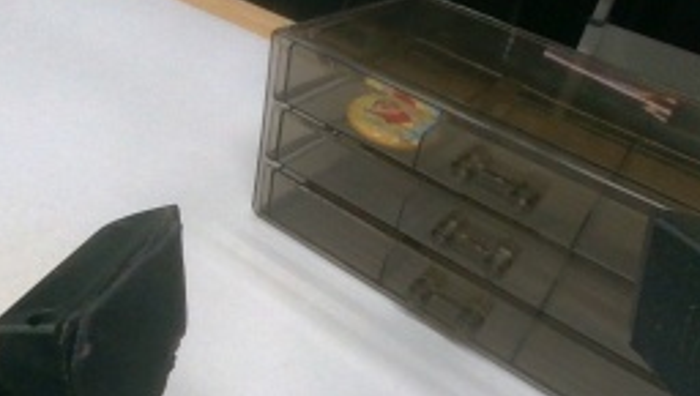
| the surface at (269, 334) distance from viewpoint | 0.26 metres |
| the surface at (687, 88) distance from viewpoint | 1.59 metres |
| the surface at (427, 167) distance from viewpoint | 0.25 metres |
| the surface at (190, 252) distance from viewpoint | 0.29 metres |
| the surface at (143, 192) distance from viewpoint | 0.32 metres |
